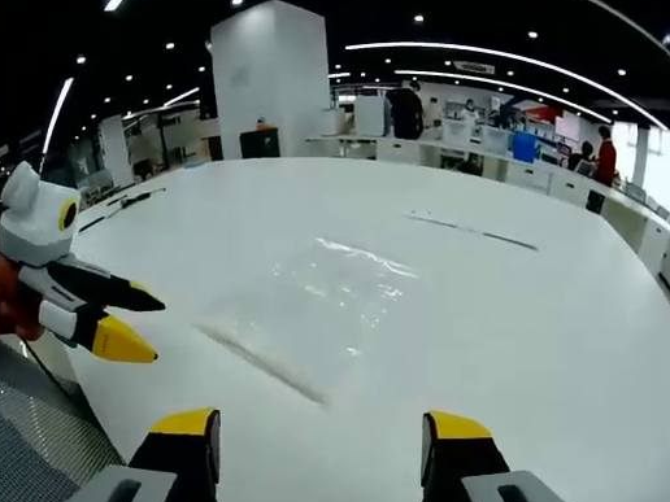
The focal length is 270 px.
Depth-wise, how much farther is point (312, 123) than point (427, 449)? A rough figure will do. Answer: approximately 2.23 metres
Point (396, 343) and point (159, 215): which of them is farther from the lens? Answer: point (159, 215)
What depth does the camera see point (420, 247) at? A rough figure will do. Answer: approximately 0.42 metres
